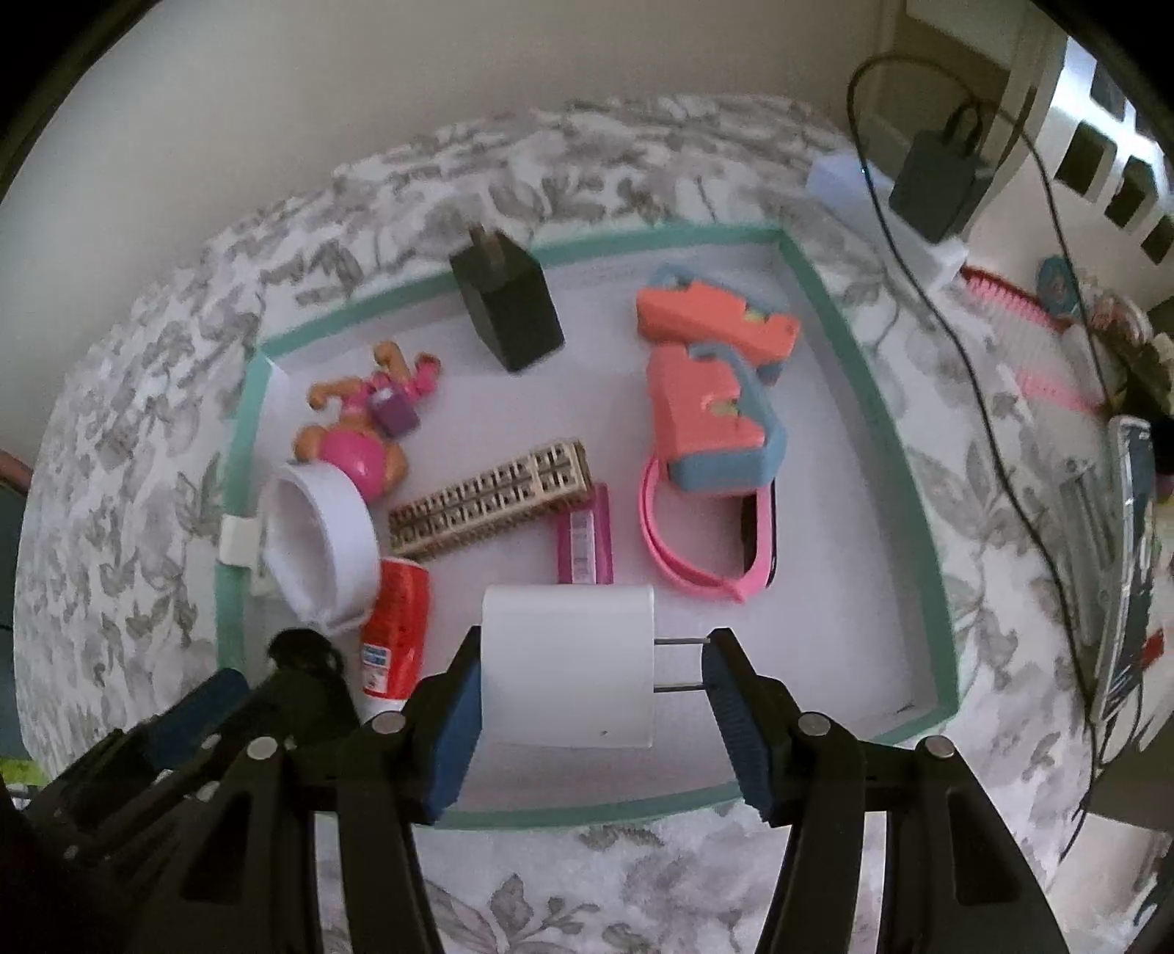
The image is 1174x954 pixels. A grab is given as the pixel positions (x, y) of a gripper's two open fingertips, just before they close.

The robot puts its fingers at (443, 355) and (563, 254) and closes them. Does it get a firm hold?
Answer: Yes

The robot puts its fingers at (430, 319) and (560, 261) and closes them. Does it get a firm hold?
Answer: Yes

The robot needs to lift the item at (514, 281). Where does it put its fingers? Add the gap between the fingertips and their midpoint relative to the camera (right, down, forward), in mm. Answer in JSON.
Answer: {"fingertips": [[456, 332], [553, 273]], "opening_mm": 50, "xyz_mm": [-38, -93, 175]}

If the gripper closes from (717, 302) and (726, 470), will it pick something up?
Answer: No

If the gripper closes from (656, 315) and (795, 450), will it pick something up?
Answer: No

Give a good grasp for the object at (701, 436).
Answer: [[625, 363], [779, 412]]

